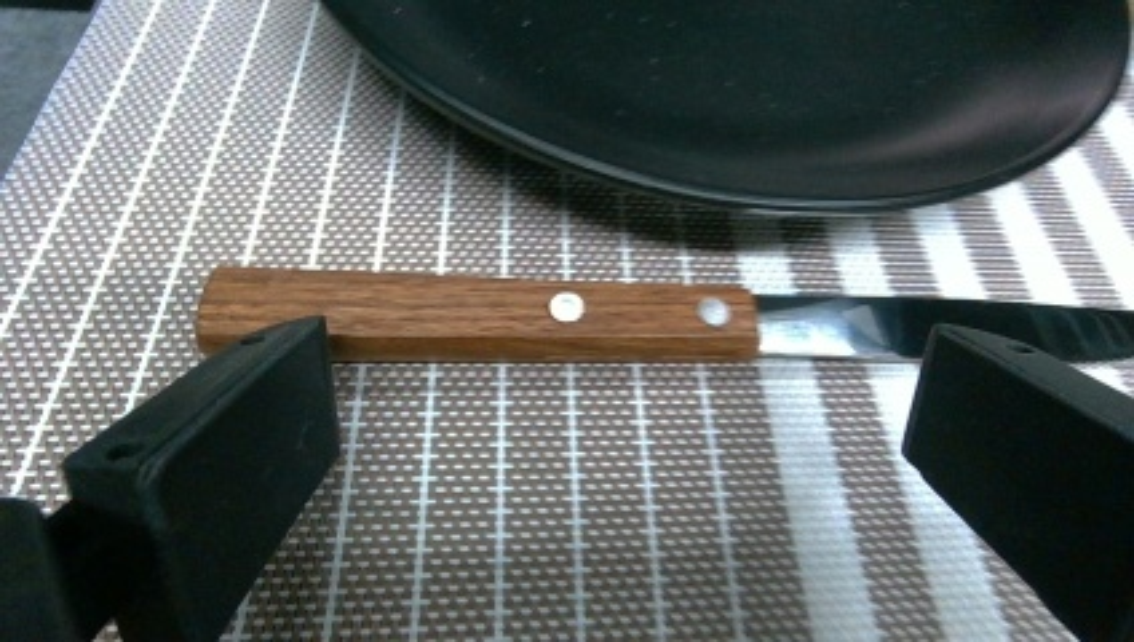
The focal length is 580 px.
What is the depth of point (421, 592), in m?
0.091
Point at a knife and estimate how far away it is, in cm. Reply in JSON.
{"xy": [482, 316], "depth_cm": 10.1}
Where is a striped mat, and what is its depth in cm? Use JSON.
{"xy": [536, 509], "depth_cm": 9.9}
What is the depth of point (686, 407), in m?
0.110
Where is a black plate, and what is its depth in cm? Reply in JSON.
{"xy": [750, 92], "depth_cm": 14.0}
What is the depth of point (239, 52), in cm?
14.2
